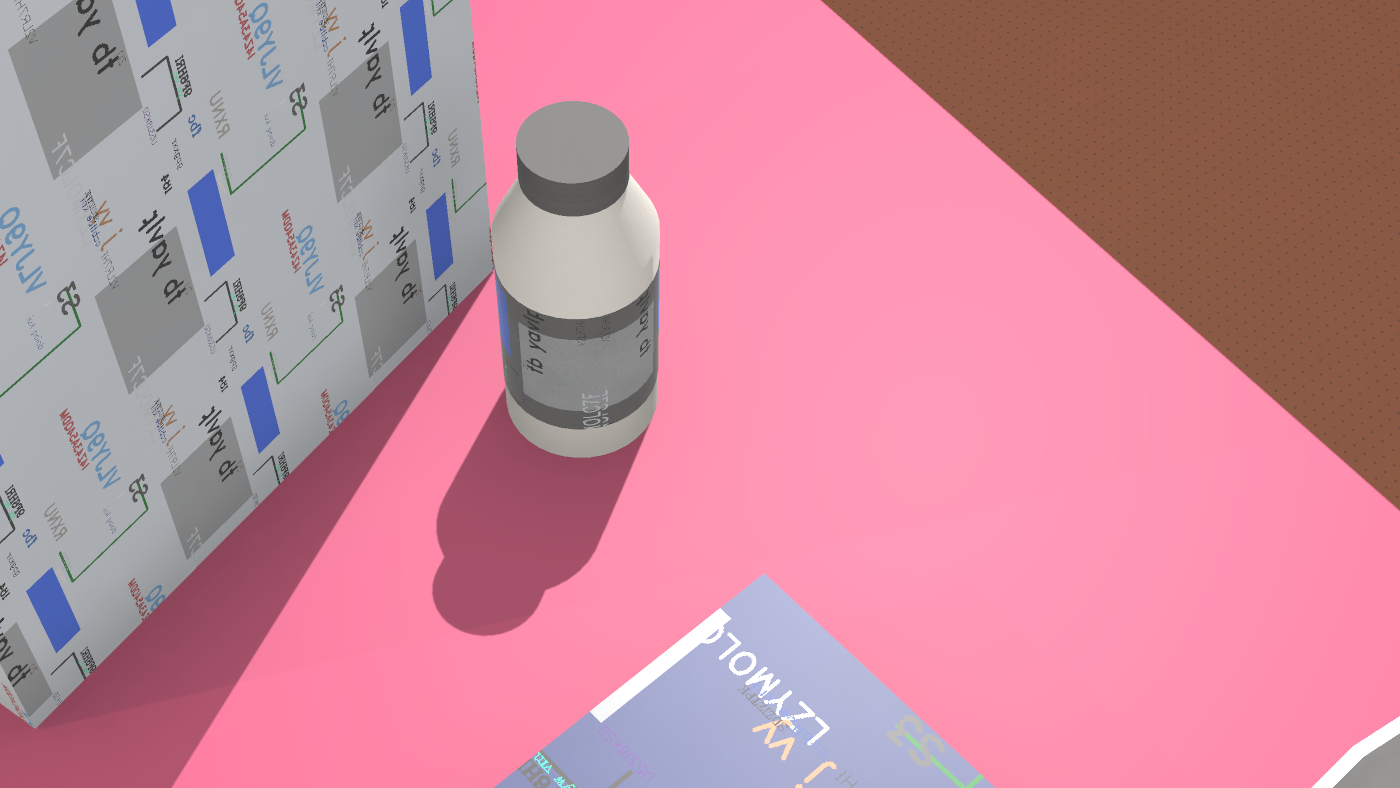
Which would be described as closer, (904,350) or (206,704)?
(206,704)

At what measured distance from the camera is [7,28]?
40.2 cm

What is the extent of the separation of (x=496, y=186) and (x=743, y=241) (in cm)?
8.6

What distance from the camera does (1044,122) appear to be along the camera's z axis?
1781 millimetres

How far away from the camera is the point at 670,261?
64.7 centimetres

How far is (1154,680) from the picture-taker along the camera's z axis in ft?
1.835

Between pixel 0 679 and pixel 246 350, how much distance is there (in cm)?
10.8

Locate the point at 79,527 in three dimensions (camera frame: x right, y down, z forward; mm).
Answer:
(-161, 35, 511)

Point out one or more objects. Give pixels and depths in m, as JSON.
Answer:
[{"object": "bottle", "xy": [577, 285], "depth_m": 0.535}]

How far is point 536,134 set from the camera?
20.59 inches

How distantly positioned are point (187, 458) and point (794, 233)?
219mm

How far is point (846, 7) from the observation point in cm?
186.4

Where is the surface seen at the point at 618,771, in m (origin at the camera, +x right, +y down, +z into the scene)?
(-0.021, 0.097, 0.506)

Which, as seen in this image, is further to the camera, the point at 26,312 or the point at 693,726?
the point at 693,726

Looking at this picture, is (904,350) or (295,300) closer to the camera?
(295,300)

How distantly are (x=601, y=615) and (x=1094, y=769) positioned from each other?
0.145 m

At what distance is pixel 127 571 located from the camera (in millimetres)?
541

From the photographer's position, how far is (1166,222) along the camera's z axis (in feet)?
5.622
